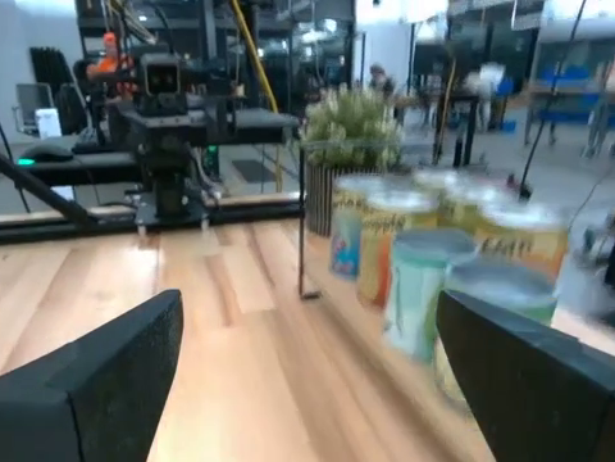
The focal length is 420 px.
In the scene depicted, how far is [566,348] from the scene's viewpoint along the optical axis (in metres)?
0.07

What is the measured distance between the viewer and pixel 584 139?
487.0 centimetres

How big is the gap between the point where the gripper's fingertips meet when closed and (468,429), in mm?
202

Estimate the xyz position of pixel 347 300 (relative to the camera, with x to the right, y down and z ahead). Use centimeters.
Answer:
(3.8, 6.7, 40.1)

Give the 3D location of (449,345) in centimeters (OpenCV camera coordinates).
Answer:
(3.4, 2.8, 10.4)

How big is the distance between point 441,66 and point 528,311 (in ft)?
13.72

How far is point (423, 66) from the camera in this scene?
4022mm

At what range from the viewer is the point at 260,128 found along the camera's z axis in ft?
3.52

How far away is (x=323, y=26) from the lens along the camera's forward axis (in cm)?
427.1

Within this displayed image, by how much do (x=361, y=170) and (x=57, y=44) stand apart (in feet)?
15.53

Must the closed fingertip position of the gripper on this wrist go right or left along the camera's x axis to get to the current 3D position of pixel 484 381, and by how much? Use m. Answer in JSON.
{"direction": "right", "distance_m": 0.034}

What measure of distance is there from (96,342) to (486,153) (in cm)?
471.1

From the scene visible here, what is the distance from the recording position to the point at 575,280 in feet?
7.67

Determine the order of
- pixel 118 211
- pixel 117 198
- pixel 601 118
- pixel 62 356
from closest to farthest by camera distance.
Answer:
pixel 62 356, pixel 118 211, pixel 117 198, pixel 601 118

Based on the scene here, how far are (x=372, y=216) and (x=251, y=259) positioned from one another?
0.865 ft

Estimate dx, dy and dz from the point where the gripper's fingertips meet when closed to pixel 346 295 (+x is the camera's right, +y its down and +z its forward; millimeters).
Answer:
(35, 44, 300)

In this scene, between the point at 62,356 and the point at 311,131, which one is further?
the point at 311,131

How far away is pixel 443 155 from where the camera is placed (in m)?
4.12

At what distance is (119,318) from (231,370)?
305 mm

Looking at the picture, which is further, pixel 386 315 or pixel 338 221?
pixel 338 221

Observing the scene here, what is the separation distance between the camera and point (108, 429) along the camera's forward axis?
2.60 inches

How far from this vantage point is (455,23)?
4.43 m

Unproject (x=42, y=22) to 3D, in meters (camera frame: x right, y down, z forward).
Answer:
(-2.682, -2.115, 4.009)

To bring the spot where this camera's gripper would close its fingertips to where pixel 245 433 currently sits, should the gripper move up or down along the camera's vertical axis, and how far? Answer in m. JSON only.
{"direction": "down", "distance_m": 0.129}

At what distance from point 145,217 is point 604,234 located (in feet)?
9.61

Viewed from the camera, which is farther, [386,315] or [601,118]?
[601,118]

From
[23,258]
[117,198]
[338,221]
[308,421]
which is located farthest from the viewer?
[117,198]
